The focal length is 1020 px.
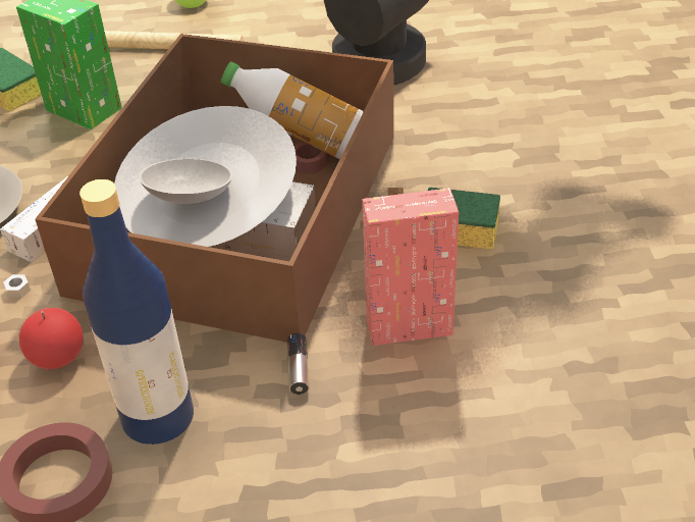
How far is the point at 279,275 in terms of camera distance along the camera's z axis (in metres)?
1.06

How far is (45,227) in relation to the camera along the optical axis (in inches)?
44.08

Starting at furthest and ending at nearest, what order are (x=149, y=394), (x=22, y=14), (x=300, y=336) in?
(x=22, y=14) > (x=300, y=336) > (x=149, y=394)

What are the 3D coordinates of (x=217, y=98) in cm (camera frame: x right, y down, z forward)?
(-18.4, -23.0, 144.2)

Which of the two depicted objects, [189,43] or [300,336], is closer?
[300,336]

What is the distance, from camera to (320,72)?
4.466 feet

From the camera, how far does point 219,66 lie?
1404 mm

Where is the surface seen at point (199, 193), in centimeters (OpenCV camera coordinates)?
(-16.4, -7.5, 112.8)

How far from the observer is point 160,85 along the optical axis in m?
1.35

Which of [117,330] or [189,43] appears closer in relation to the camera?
[117,330]

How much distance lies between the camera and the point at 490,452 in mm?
1011

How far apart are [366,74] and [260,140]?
20.1 cm

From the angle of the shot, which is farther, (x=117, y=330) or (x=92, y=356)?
(x=92, y=356)

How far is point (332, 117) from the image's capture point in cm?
129.8

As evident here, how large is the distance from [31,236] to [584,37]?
877 mm

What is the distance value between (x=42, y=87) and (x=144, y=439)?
2.108 feet

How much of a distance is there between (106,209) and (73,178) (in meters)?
0.34

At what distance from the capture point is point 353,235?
1257 millimetres

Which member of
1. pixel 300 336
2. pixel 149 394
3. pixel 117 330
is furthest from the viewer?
pixel 300 336

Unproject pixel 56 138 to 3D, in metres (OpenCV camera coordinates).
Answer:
(-0.409, -0.173, 1.431)

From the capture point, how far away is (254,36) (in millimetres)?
1611

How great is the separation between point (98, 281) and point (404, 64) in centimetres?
71.6

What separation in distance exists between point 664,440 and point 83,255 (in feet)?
2.13
